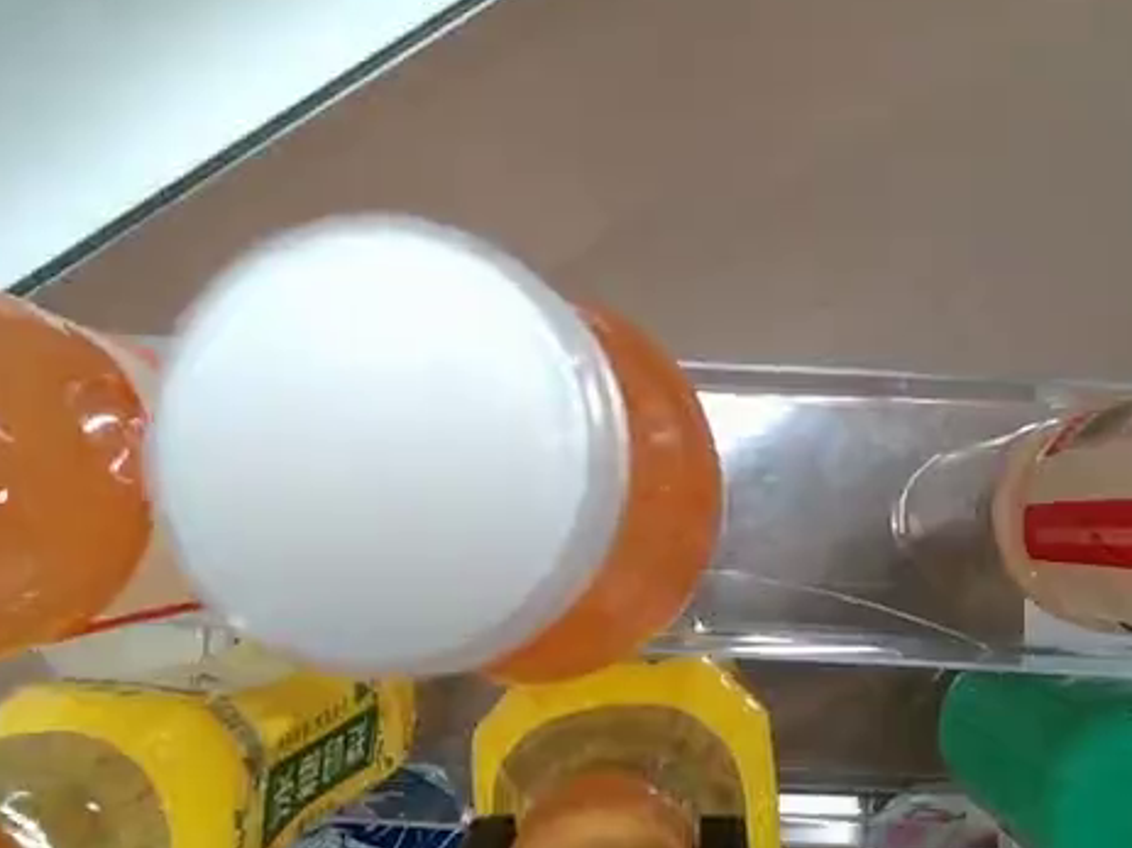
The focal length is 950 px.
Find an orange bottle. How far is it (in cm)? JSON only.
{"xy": [13, 416], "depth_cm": 14.2}
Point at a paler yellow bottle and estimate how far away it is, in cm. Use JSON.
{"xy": [121, 812], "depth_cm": 18.2}
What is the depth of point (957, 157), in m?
0.455
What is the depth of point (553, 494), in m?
0.076
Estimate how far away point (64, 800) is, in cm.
17.6
